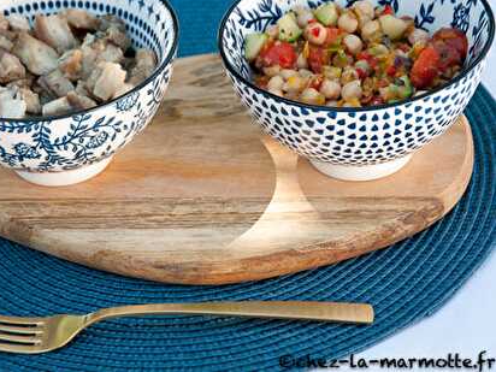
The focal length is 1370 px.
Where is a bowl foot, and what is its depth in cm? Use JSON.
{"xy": [360, 170], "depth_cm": 73.7}
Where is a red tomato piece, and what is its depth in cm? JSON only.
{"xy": [425, 68], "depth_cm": 73.7}
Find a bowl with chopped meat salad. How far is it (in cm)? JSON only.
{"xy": [48, 69], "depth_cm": 78.2}
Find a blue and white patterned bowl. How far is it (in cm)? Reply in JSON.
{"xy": [51, 134], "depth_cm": 71.4}
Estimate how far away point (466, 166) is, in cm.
74.6
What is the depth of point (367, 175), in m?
0.741
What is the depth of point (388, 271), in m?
0.704
